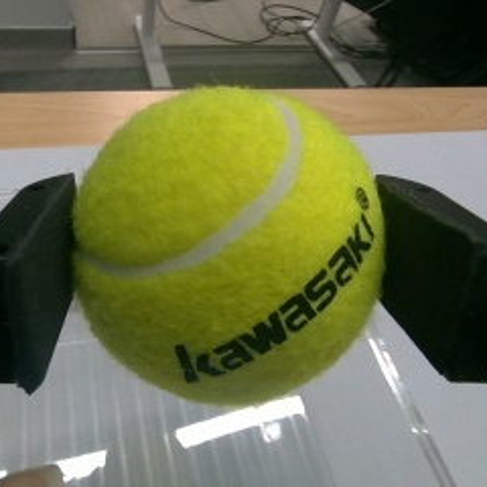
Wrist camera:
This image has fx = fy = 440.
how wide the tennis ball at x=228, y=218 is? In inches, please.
Best guess: 2.6 in.
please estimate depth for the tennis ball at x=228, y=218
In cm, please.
I'd estimate 8.0 cm.
